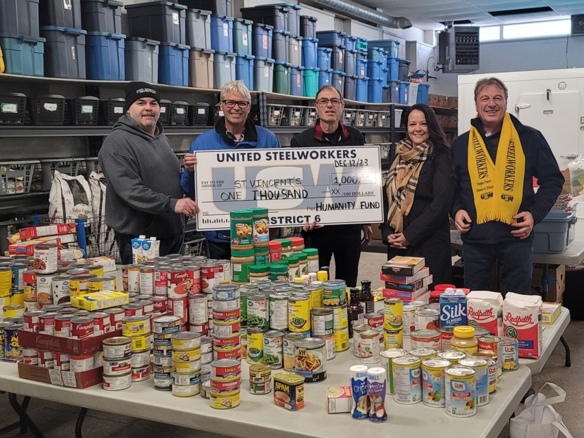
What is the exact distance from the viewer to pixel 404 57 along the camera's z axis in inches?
567

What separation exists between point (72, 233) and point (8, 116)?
51.3 inches

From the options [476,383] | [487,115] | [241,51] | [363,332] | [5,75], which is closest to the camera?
[476,383]

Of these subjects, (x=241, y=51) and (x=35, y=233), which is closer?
(x=35, y=233)

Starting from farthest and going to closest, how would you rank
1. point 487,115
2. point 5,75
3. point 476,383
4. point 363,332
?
1. point 5,75
2. point 487,115
3. point 363,332
4. point 476,383

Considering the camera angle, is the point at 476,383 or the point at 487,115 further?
the point at 487,115

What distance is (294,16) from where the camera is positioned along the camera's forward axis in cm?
816

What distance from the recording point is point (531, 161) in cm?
337

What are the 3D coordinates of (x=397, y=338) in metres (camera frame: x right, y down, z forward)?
(0.34, 0.39, 2.03)

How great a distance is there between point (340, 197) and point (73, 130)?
9.06 ft

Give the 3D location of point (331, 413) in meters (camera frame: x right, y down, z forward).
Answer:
(0.11, 0.51, 1.67)

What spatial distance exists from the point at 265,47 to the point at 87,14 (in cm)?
252

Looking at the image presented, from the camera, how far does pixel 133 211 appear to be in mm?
3563

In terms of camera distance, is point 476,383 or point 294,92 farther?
point 294,92

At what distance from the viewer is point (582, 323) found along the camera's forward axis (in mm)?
5065

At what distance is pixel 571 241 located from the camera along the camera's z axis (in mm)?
4229

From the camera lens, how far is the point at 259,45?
7.41 metres

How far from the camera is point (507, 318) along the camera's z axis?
2.06 metres

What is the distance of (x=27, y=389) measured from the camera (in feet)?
6.45

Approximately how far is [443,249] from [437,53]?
12645 mm

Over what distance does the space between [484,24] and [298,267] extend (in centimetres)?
1366

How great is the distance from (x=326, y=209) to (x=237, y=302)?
1.69 meters

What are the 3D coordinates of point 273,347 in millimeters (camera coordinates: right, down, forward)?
(-56, 390, 1916)
